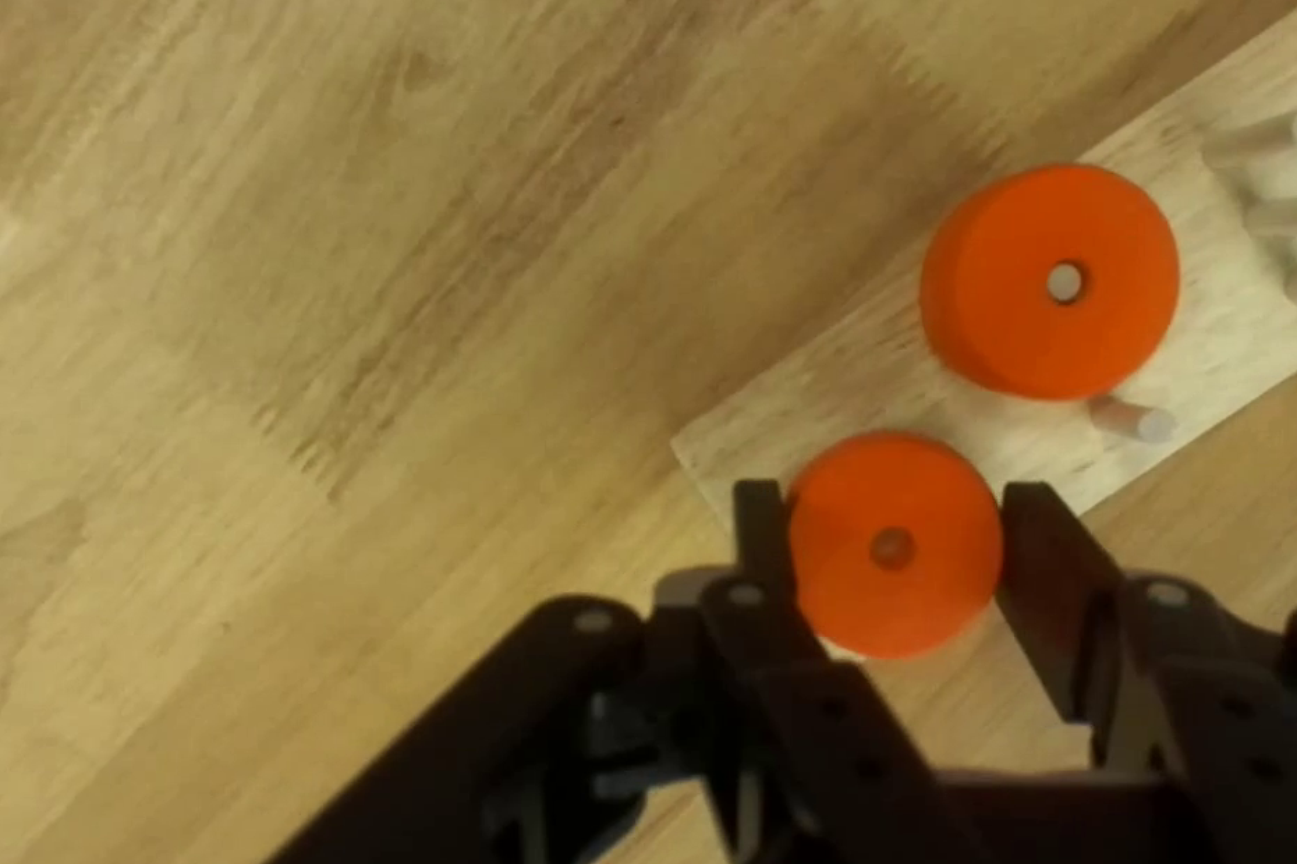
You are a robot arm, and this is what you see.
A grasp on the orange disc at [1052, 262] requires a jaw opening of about 3.9 centimetres.
